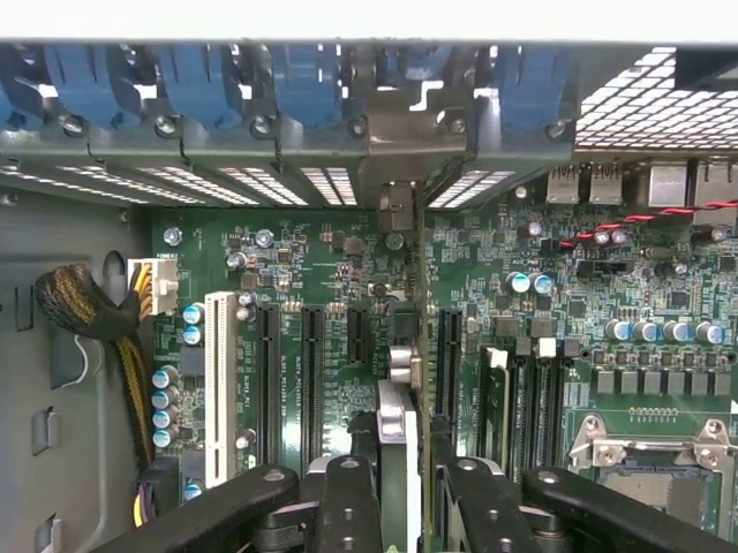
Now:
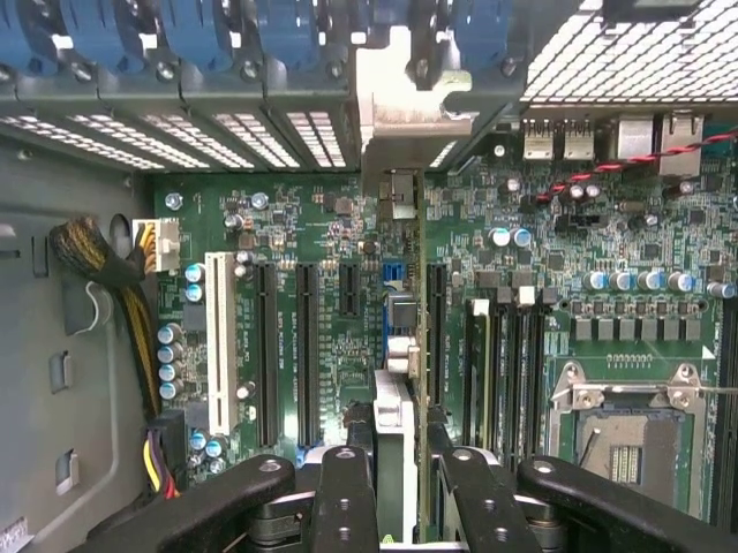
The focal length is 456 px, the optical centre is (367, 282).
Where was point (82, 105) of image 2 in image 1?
[71, 159]
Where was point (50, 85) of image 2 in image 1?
[34, 139]
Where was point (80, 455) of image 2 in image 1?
[63, 519]
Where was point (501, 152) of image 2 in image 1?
[522, 194]
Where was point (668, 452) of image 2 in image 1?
[693, 512]
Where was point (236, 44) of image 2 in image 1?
[247, 96]
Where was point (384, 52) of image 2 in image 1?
[414, 108]
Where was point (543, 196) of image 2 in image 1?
[567, 243]
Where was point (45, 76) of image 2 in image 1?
[29, 129]
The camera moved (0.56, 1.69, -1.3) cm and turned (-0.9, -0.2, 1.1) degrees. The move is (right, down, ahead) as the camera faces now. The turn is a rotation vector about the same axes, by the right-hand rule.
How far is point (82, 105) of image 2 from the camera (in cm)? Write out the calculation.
Same point in image 1: (71, 159)
Lens distortion: small
Without the rotation = (71, 159) rotated by (0.9, 0.2, -1.1) degrees = (70, 157)
Shift in y = 157 - 105 = 52 px
Pixels from centre = 157 - 282 = -125 px
Depth = (focal length · move down - pixels from centre · move ahead) / shift = (456 · 1.69 - (-125) · (-1.3)) / 52 = (770.64 - 162.5) / 52 = 608.14 / 52 = 11.7 cm
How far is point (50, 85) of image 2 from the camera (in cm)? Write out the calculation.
Same point in image 1: (34, 139)
Lens distortion: small
Without the rotation = (34, 139) rotated by (0.9, 0.2, -1.1) degrees = (32, 138)
Shift in y = 138 - 85 = 53 px
Pixels from centre = 138 - 282 = -144 px
Depth = (focal length · move down - pixels from centre · move ahead) / shift = (456 · 1.69 - (-144) · (-1.3)) / 53 = (770.64 - 187.2) / 53 = 583.44 / 53 = 11.0 cm
